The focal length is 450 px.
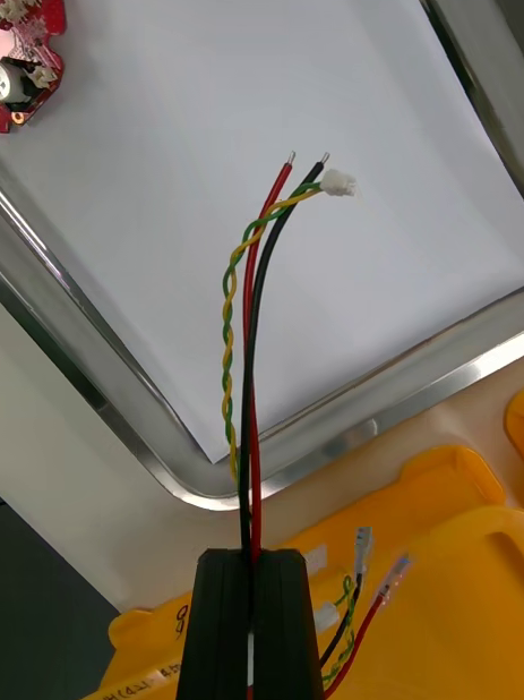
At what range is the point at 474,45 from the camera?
0.613 ft

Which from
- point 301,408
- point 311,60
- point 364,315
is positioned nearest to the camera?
point 311,60

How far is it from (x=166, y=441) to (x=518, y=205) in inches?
8.50

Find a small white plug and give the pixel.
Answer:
(337,184)

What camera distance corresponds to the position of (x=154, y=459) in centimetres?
24.2

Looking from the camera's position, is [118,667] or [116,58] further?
[118,667]

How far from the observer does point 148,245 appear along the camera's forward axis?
231 mm

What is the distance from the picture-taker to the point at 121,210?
22.6cm

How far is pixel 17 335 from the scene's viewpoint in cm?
25.6

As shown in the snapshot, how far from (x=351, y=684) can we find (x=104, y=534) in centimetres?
21.3

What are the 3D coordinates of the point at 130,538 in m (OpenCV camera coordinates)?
(-0.090, 0.129, 0.304)

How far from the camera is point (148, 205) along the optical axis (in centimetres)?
22.5

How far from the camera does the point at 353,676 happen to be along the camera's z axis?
0.33m

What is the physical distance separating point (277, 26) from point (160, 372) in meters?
0.18

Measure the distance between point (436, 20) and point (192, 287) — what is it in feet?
0.53

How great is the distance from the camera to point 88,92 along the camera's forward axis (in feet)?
0.68

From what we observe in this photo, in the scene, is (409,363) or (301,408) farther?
(301,408)

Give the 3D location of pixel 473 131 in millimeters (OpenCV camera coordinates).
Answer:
(97, -100, 204)
